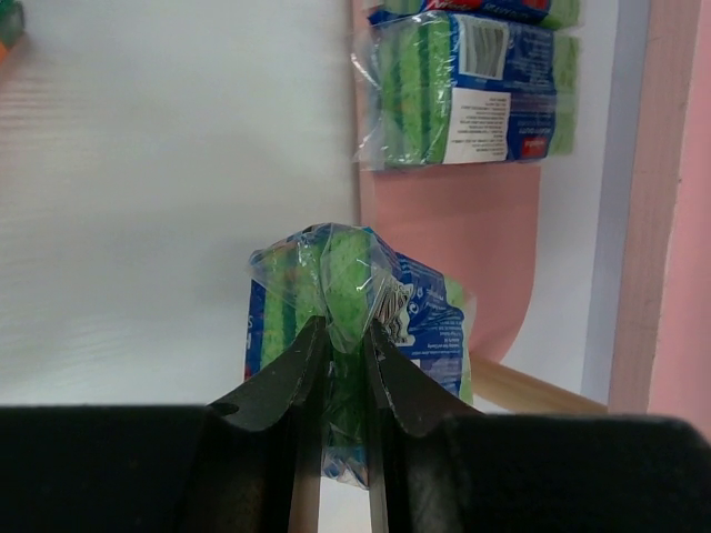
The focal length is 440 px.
From the lens, the spot at pixel (x=664, y=48) is about 13.9 centimetres away.
From the lens, the spot at pixel (x=181, y=84) is about 22.6 centimetres away.
The spot at pixel (x=488, y=60) is at a depth of 21.8 centimetres.
The range from the camera to the spot at pixel (x=660, y=366) is 16.1 centimetres.
The spot at pixel (x=589, y=370) lies at roughly 53.3 centimetres from the camera.
The distance from the camera to the spot at pixel (x=654, y=157) comes out to 14.6 centimetres.
